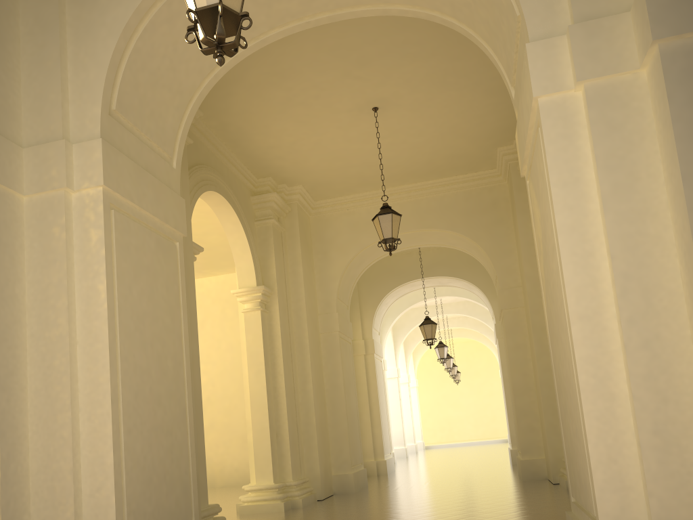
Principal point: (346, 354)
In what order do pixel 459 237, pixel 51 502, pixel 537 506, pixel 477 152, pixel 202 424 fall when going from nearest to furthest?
1. pixel 51 502
2. pixel 202 424
3. pixel 537 506
4. pixel 477 152
5. pixel 459 237

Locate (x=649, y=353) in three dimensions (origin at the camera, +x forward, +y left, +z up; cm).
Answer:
(388, -198, 1)

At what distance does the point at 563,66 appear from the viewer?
427cm

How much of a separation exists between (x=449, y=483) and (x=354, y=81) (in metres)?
8.36

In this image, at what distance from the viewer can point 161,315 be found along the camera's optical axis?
5798mm

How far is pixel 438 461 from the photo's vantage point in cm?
2120

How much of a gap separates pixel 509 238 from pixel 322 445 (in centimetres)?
594

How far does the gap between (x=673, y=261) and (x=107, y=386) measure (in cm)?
431

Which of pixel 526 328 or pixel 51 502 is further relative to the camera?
pixel 526 328

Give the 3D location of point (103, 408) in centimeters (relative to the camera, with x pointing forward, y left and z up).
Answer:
(485, 199, -44)

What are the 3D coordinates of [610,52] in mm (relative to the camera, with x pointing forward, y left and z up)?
(4108, -1832, 2093)

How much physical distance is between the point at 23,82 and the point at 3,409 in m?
2.93

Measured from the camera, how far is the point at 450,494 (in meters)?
10.9

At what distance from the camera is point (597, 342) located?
405cm

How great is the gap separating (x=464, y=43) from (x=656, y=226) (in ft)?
18.8

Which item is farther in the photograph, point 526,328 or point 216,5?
point 526,328

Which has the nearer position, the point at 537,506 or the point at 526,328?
the point at 537,506

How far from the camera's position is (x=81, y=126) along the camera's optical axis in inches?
205

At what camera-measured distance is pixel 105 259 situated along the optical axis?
5.01 meters

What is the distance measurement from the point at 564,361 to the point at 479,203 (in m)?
9.01

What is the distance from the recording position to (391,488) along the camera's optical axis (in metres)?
13.1

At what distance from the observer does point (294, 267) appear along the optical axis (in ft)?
41.5

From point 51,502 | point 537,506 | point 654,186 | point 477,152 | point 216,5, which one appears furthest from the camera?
point 477,152
